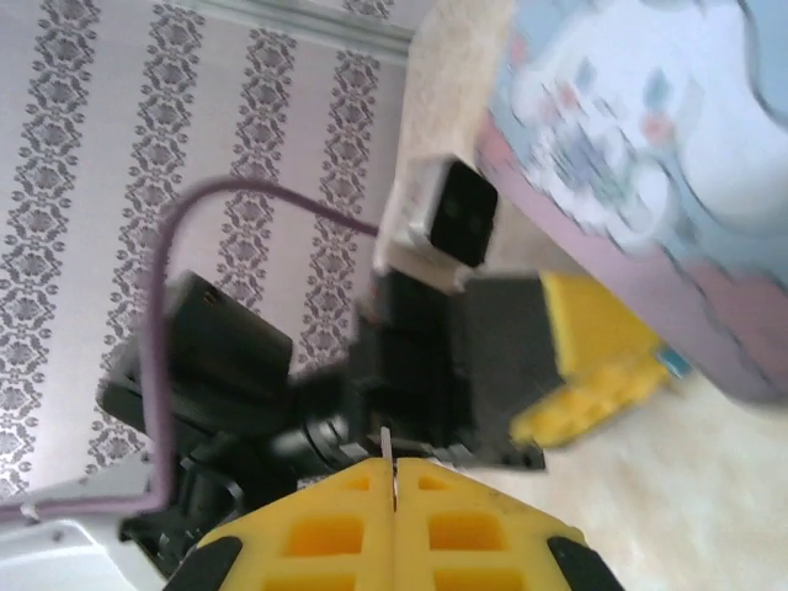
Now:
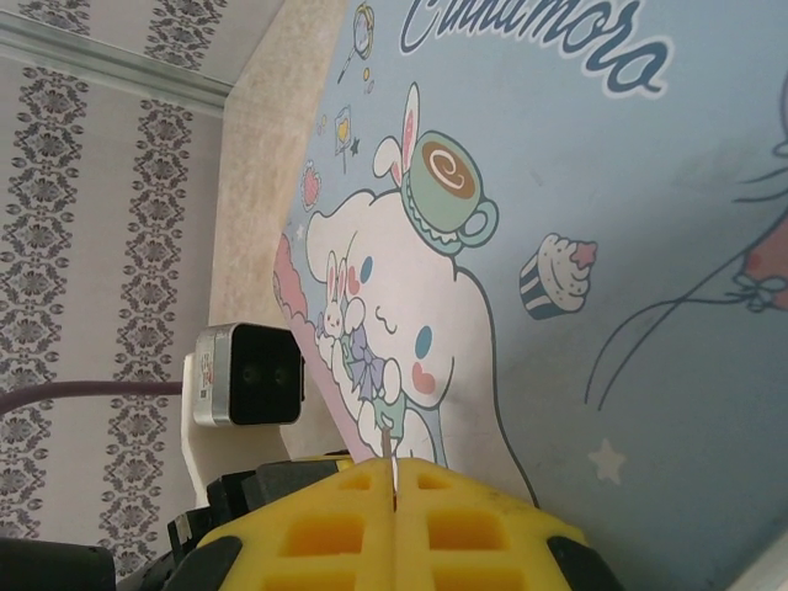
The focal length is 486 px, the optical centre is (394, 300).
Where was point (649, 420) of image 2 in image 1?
out of view
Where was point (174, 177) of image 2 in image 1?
[361, 121]
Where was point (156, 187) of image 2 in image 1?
[346, 130]
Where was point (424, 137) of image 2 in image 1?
out of view
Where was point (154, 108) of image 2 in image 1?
[347, 58]
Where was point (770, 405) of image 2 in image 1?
out of view
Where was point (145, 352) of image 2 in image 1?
[332, 277]
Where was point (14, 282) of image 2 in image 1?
[236, 209]
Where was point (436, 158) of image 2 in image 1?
out of view
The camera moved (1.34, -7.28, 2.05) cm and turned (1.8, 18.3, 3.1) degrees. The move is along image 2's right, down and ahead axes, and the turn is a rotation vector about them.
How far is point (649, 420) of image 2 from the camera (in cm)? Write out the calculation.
Match in image 1: out of view, so can't triangulate
Depth ≈ 6.5 cm
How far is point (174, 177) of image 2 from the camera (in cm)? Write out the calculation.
Match in image 1: (361, 121)
Lens distortion: small
Without the rotation = (361, 121) rotated by (-1.8, -18.3, -3.1) degrees = (187, 131)
Disparity in y = 131 - 177 = -46 px
Pixels from centre = 131 - 300 = -169 px
Depth = (focal length × move down - pixels from centre × move ahead) / disparity = (486 × (-7.28) - (-169) × 2.05) / (-46) = (-3538.08 - (-346.45)) / (-46) = -3191.63 / (-46) = 69.4 cm
